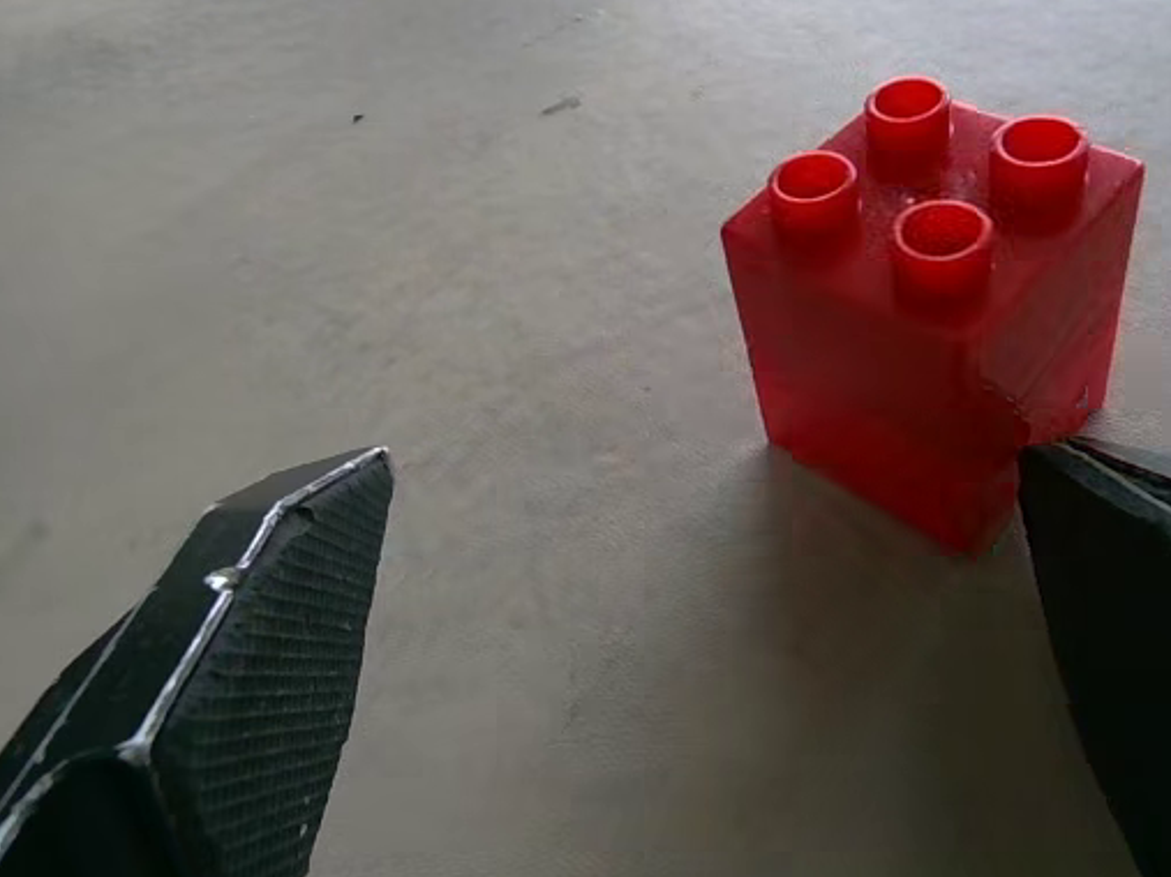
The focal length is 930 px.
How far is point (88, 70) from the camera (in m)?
0.29
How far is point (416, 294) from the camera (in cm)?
16.5
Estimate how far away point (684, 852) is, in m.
0.09
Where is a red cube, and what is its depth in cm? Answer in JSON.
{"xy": [936, 308], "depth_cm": 8.7}
